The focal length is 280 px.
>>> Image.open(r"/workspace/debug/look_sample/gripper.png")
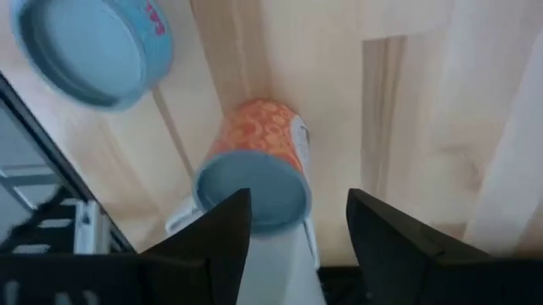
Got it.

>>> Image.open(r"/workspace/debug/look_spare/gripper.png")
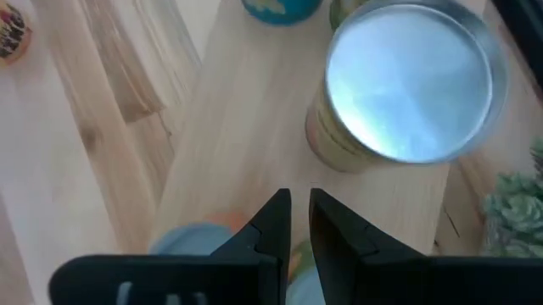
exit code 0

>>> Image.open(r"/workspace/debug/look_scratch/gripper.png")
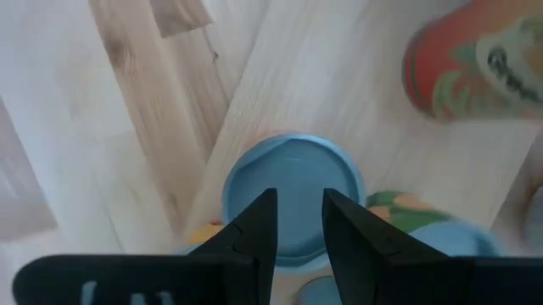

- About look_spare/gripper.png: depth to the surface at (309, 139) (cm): 19.6
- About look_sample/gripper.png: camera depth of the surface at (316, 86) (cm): 17.0
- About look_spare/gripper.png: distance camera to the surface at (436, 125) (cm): 10.6
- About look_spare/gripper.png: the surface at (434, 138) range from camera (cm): 10.5
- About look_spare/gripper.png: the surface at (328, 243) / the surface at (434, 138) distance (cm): 6.2
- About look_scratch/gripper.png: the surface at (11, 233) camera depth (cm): 22.2
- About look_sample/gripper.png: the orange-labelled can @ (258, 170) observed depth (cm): 14.1
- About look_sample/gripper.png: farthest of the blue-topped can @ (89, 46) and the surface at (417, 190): surface at (417, 190)
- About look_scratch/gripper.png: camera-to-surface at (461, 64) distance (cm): 12.1
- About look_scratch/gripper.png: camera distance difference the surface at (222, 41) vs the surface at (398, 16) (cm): 4.0
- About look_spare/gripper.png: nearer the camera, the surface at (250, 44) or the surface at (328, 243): surface at (328, 243)
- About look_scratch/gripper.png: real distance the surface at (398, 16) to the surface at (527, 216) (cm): 20.0
